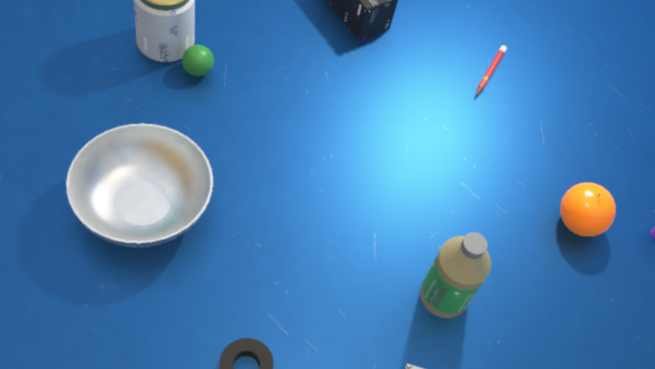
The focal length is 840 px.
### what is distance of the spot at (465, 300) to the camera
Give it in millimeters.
1072 mm

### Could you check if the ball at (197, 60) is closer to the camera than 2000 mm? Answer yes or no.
Yes

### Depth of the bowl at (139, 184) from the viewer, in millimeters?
1152 mm

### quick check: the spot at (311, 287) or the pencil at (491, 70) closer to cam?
The spot at (311, 287)

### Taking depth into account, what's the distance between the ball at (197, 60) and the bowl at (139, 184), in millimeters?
208 mm

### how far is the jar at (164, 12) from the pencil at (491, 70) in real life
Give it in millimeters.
523 mm

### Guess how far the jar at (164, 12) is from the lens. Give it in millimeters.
1184 mm

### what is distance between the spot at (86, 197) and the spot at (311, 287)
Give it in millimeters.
315 mm

